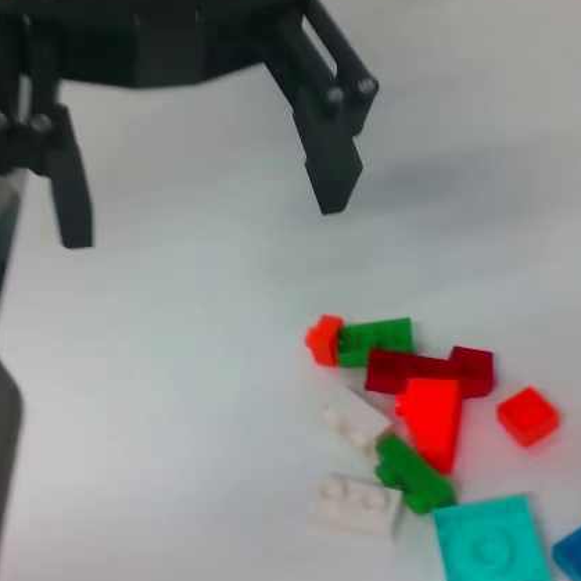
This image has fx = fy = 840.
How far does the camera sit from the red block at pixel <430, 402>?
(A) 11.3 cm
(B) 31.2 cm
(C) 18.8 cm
B
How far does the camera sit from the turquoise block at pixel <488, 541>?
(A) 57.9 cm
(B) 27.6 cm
B
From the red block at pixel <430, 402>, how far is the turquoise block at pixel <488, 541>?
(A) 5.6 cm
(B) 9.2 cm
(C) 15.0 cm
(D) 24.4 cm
A
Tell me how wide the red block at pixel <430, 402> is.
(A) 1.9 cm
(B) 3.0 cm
A
